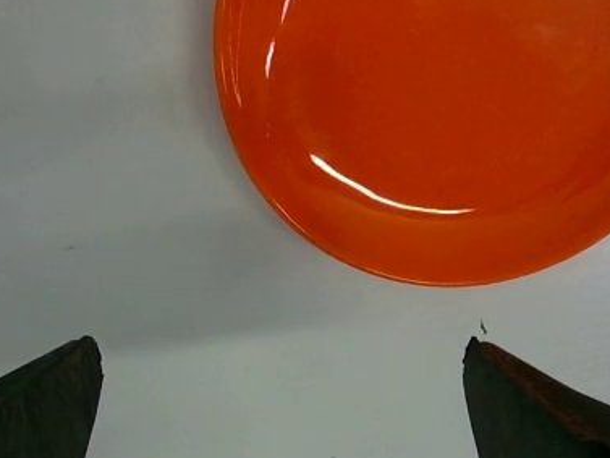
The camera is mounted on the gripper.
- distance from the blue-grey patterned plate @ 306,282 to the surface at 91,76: Not in frame
- orange plate position in the image: 481,67
- depth to the surface at 33,180: 22.3 centimeters
